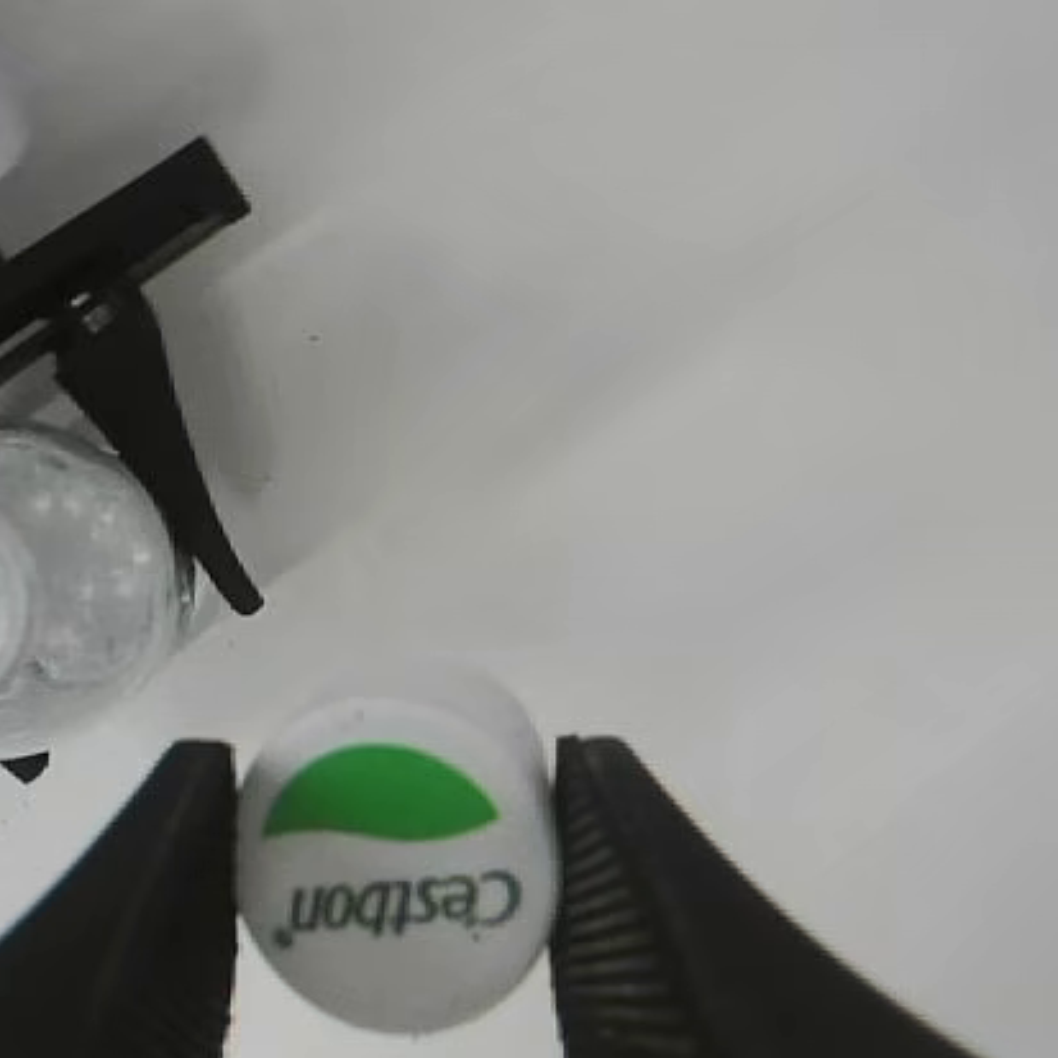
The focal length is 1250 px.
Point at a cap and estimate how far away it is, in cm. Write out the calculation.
Location: (393, 862)
Edges: (397, 680), (397, 1033)
Size in the image = 1033 - 680 = 353 px
Actual size ≈ 3.0 cm
Depth = focal length * actual size / size in the image = 1250 * 3.0 / 353 = 10.6 cm
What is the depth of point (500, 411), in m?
0.33
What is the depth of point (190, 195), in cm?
25.9
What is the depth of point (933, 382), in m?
0.34
